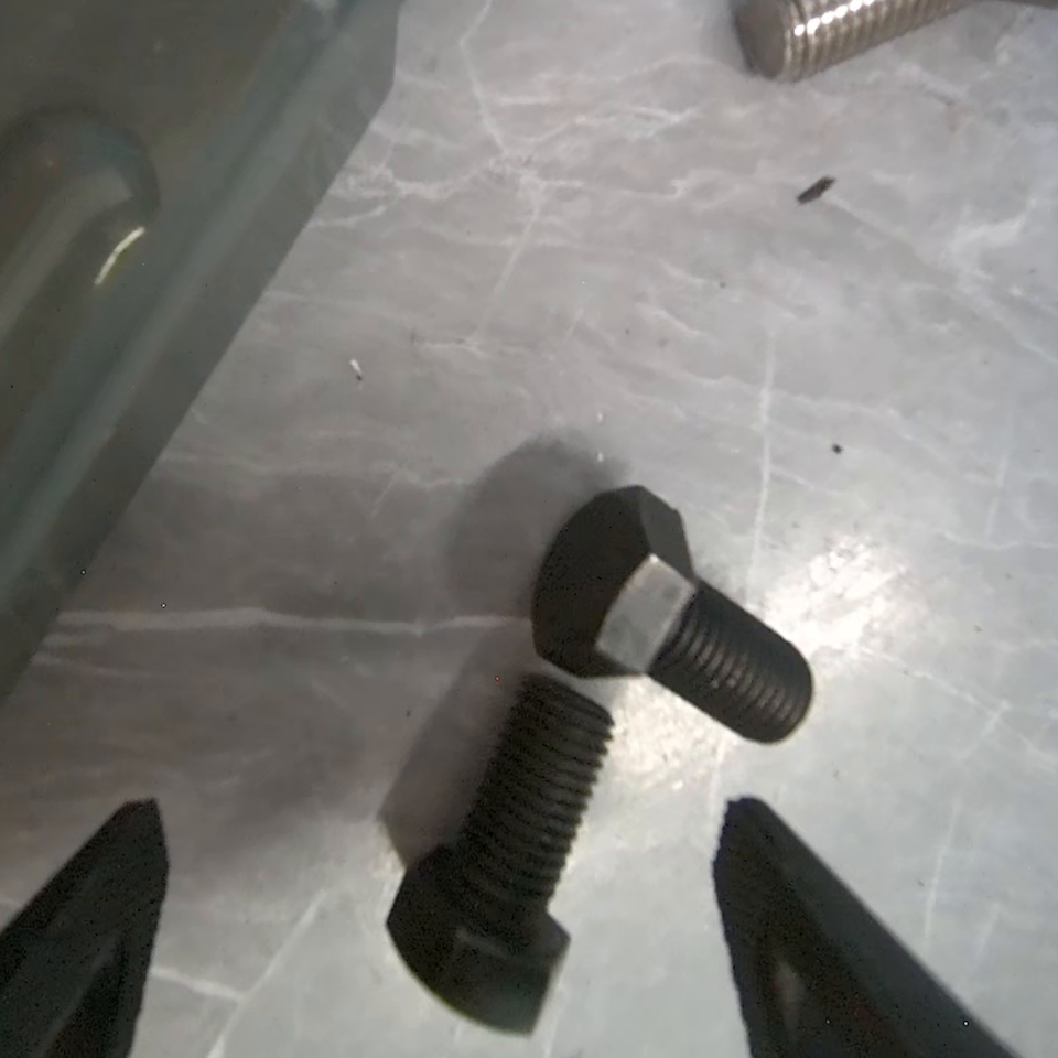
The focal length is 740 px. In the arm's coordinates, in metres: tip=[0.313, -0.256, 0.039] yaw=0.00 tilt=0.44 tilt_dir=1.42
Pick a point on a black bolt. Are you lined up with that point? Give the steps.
Black bolt: pixel (474, 934)
Going straight down, the gripper lands at: (426, 755)
Gap right in the image ≈ 0.005 m
Gap up in the image ≈ -0.013 m
Image right, in the arm's axes = (cos(yaw), sin(yaw)) = (cos(0.00), sin(0.00)) = (1.000, 0.000)
Image up, in the arm's axes = (-sin(yaw), cos(yaw)) = (0.000, 1.000)
Move = gap right · image right + gap up · image up = 0.005 · (1.000, 0.000) + (-0.013) · (0.000, 1.000) = (0.005, -0.013) m
New position = tip + move = (0.313, -0.256) + (0.005, -0.013) = (0.318, -0.269) m
Distance to move = √(0.005² + (-0.013)²) = 0.014 m
Lined up (within 0.02 m)? 0.014 < 0.02, so yes
